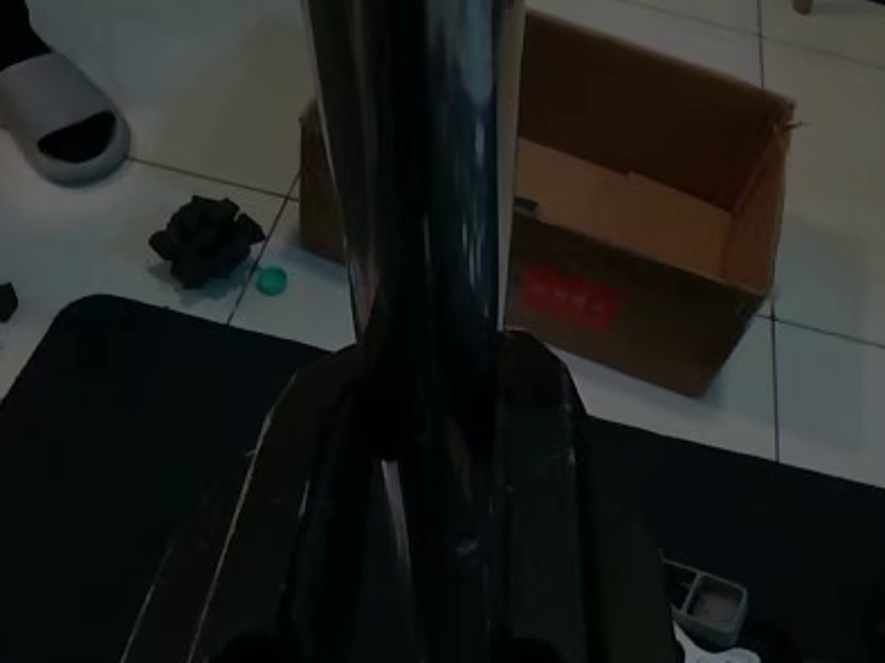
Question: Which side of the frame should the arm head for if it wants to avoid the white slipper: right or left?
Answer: Right.

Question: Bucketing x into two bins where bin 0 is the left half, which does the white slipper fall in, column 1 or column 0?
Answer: Column 0.

